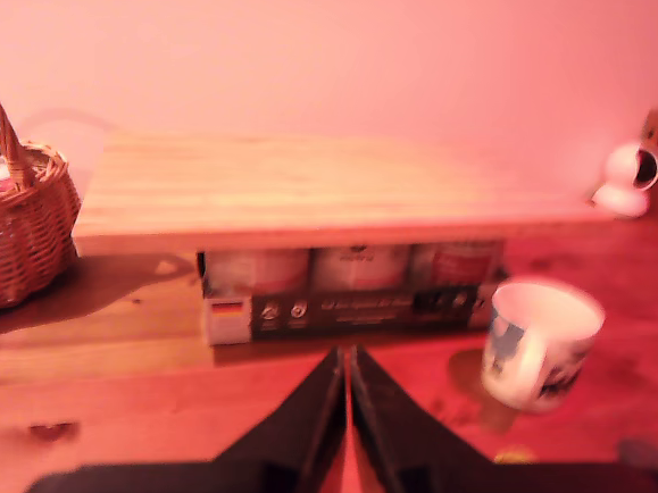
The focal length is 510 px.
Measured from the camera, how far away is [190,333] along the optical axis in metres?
0.491

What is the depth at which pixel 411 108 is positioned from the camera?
79.8 centimetres

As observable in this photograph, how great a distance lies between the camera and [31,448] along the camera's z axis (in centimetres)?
36.1

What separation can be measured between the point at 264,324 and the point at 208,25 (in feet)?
1.367

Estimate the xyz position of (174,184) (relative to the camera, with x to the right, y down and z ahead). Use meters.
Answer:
(-0.135, -0.054, 0.451)

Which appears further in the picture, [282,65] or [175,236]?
[282,65]

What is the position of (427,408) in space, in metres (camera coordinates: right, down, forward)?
(0.082, 0.135, 0.425)

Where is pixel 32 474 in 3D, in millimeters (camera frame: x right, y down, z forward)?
(-197, 152, 343)

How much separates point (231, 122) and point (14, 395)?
45.7 cm

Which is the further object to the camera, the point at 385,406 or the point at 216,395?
the point at 216,395

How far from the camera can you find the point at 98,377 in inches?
16.89

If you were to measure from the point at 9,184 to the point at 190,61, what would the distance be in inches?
11.36

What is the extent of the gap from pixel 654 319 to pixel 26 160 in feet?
2.201

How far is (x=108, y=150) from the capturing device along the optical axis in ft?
1.717

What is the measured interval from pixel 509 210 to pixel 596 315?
114 millimetres

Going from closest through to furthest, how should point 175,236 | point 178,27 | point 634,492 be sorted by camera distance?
point 634,492 → point 175,236 → point 178,27

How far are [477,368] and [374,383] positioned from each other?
1.311 feet

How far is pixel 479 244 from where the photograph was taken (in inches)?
19.43

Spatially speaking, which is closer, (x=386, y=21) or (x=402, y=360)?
(x=402, y=360)

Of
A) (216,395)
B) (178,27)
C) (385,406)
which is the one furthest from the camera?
(178,27)

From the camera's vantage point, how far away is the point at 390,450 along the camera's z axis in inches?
3.22

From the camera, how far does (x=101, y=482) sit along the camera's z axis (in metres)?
0.056

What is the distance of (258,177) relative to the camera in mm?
485
